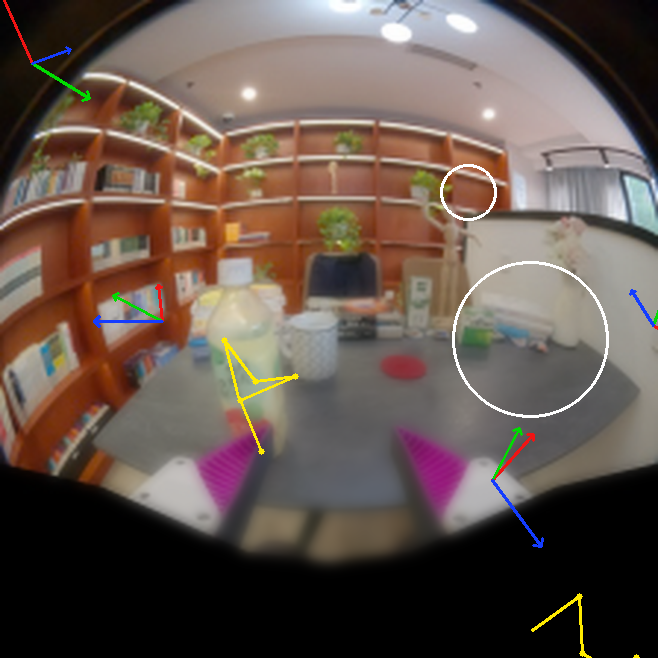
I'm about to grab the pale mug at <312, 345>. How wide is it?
Probably around 7.6 cm.
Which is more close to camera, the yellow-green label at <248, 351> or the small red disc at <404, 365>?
The closer one is the yellow-green label.
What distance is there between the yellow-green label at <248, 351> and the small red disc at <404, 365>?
Best guess: 33.2 cm.
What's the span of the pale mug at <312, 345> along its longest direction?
11.6 cm or so.
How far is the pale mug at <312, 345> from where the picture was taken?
Depth: 39.6 cm.
